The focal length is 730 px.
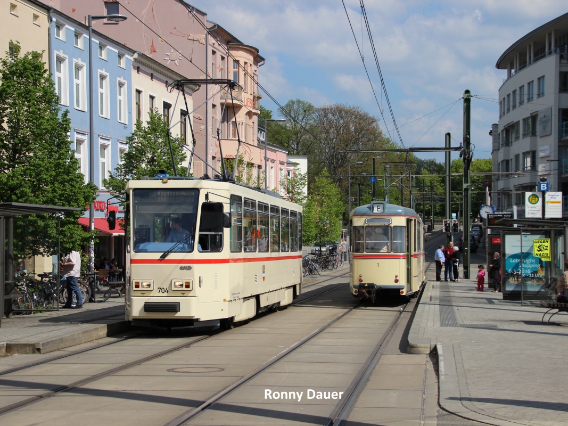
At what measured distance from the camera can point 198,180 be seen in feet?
47.3

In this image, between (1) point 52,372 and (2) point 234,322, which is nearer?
(1) point 52,372

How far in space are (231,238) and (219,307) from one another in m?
1.41

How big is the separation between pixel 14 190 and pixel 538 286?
1444cm

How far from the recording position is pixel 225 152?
48358 mm

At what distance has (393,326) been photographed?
16.8m

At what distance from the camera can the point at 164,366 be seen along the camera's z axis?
10742 millimetres

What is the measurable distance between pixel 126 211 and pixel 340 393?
24.9 feet

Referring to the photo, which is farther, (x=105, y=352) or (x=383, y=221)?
(x=383, y=221)

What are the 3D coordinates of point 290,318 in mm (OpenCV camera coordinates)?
(163, 2677, 18704)

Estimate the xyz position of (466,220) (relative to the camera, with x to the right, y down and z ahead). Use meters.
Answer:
(8.27, 0.33, 33.41)

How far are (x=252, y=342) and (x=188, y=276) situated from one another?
1738mm

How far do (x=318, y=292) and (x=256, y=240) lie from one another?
42.2ft

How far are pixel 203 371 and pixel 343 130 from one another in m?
62.1

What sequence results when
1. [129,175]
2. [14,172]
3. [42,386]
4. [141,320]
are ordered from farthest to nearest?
[129,175] → [14,172] → [141,320] → [42,386]

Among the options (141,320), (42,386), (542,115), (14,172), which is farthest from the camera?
(542,115)

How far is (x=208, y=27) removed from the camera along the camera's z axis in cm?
4651

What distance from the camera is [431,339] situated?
1286 cm

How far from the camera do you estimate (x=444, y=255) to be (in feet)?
115

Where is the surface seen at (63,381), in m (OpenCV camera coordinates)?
(-2.86, 2.18, 9.50)

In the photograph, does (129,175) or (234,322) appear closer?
(234,322)

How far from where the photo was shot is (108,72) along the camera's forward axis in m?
33.4

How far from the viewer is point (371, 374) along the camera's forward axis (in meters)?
10.3
